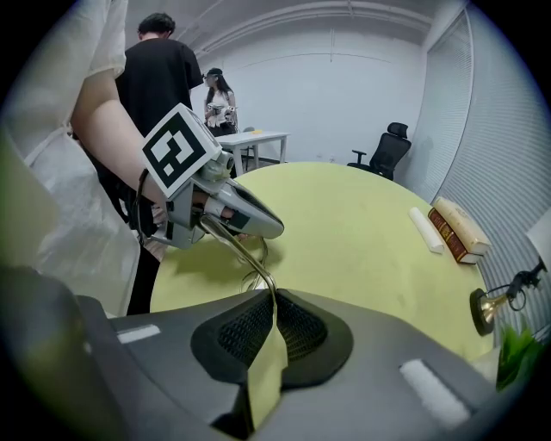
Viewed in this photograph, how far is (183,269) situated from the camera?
0.627 ft

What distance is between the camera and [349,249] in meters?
0.226

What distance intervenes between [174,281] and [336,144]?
263.2 centimetres

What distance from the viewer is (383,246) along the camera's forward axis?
0.750 ft

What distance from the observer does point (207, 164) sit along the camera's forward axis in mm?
115

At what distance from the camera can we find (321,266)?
0.660 feet

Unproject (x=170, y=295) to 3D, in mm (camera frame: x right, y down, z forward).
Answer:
(-164, 115, 156)

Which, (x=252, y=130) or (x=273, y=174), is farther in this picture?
(x=252, y=130)

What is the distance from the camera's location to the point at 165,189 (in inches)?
3.83

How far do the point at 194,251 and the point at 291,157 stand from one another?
2.801m

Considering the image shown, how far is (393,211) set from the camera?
0.328 m

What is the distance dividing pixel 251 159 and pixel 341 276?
3265 millimetres

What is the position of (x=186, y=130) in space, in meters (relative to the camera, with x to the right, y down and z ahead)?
(-0.077, -0.079, 0.086)

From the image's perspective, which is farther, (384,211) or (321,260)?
(384,211)

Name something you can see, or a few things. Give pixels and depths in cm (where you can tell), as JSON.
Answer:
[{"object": "office chair", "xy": [383, 151], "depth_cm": 141.8}, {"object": "white roll", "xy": [424, 229]}, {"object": "glasses", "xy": [241, 250]}]

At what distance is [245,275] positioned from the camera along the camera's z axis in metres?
0.192

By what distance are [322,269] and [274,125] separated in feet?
9.724

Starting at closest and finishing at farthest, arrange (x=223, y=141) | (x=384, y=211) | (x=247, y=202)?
(x=247, y=202), (x=384, y=211), (x=223, y=141)
